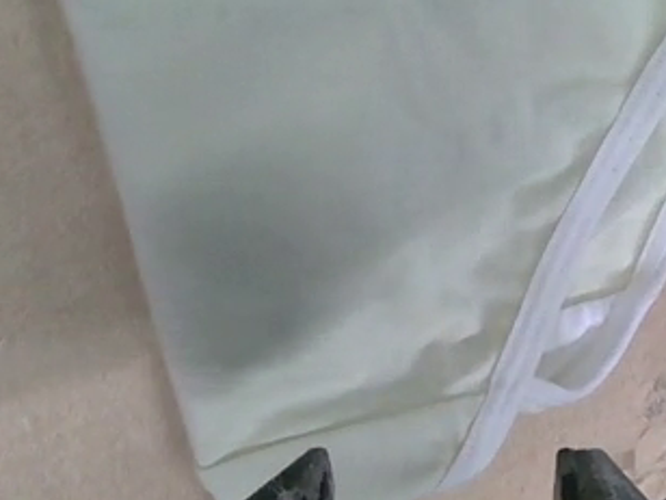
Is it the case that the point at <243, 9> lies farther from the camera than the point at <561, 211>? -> No
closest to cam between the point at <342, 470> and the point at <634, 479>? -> The point at <342, 470>
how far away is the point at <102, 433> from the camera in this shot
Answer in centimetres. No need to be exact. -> Approximately 18 cm
